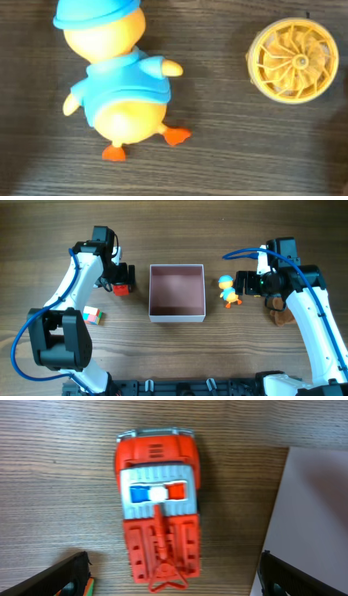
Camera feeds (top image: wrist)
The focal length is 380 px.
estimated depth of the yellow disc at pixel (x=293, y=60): 21.7 cm.
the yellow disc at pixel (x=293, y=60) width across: 5.4 cm.
